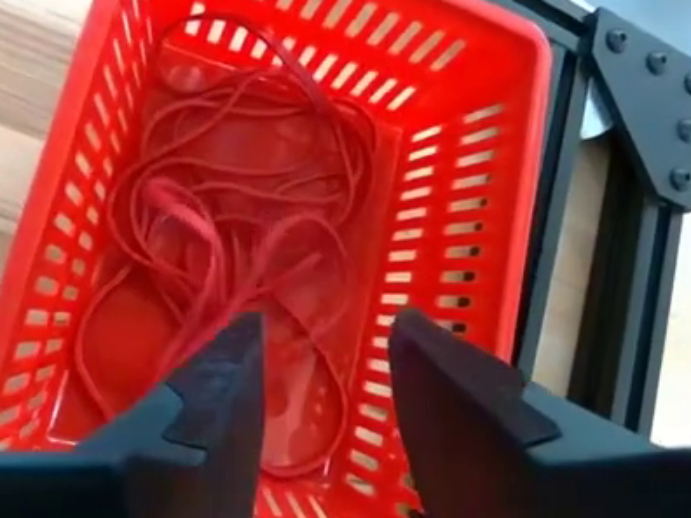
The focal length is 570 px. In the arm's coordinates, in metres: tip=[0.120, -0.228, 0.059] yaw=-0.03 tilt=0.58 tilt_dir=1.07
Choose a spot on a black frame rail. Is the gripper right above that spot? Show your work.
Black frame rail: at (616, 63)
Going straight down, the gripper lands at: (251, 326)
Gap right in the picture ≈ 0.133 m
Gap up in the picture ≈ 0.097 m
Picture right, in the arm's axes = (cos(yaw), sin(yaw)) = (cos(-0.03), sin(-0.03)) = (1.000, -0.030)
Picture up, in the arm's axes = (-sin(yaw), cos(yaw)) = (0.030, 1.000)
Move = gap right · picture right + gap up · picture up = 0.133 · (1.000, -0.030) + 0.097 · (0.030, 1.000) = (0.136, 0.093) m
New position = tip + move = (0.120, -0.228) + (0.136, 0.093) = (0.256, -0.135) m
Length of the move = √(0.136² + 0.093²) = 0.165 m
Lined up (within 0.02 m)? 0.165 ≥ 0.02, so no
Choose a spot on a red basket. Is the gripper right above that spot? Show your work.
Red basket: at (407, 46)
Going straight down, the gripper lands at: (251, 326)
Gap right in the picture ≈ 0.037 m
Gap up in the picture ≈ 0.080 m
Picture right, in the arm's axes = (cos(yaw), sin(yaw)) = (cos(-0.03), sin(-0.03)) = (1.000, -0.030)
Picture up, in the arm's axes = (-sin(yaw), cos(yaw)) = (0.030, 1.000)
Move = gap right · picture right + gap up · picture up = 0.037 · (1.000, -0.030) + 0.080 · (0.030, 1.000) = (0.039, 0.079) m
New position = tip + move = (0.120, -0.228) + (0.039, 0.079) = (0.159, -0.149) m
Length of the move = √(0.039² + 0.079²) = 0.088 m
Lined up (within 0.02 m)? 0.088 ≥ 0.02, so no
